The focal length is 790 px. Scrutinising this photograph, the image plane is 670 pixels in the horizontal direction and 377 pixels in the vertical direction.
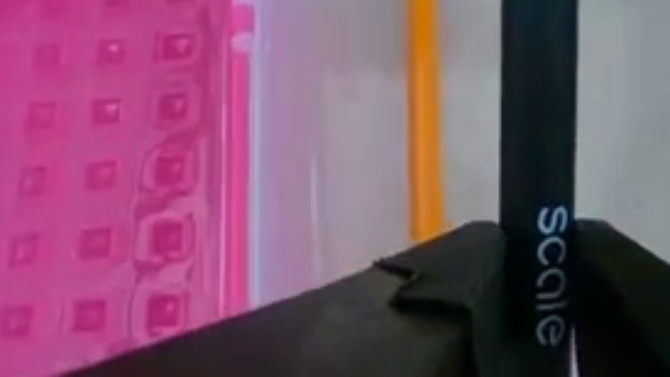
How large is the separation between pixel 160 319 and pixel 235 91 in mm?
58

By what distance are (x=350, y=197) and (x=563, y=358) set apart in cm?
10.0

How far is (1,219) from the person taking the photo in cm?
20.6

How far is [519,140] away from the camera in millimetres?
97

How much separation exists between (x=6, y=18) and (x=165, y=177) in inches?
2.61

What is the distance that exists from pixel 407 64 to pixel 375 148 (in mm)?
23

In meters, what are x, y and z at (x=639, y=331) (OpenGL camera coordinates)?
(0.030, -0.014, -0.076)

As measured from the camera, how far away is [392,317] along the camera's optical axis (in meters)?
0.069

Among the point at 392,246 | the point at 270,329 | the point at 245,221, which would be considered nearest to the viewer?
the point at 270,329

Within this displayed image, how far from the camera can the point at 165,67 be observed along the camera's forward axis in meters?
0.212

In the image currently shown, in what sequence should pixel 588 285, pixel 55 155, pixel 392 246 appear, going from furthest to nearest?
1. pixel 55 155
2. pixel 392 246
3. pixel 588 285

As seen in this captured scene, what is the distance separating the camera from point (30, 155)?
21.0cm

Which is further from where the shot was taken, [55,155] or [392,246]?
[55,155]

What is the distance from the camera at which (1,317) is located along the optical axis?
199mm

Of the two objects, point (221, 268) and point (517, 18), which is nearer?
point (517, 18)

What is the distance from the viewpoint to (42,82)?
21.5 cm

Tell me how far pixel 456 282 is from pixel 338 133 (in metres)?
0.120

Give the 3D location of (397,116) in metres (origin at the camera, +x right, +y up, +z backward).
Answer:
(0.016, 0.018, -0.196)

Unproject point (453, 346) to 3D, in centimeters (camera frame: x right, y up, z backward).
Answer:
(1.0, -1.2, -6.4)

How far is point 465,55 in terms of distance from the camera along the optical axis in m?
0.199

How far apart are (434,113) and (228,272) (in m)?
0.061

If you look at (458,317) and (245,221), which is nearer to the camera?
(458,317)

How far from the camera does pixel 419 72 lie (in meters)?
0.195
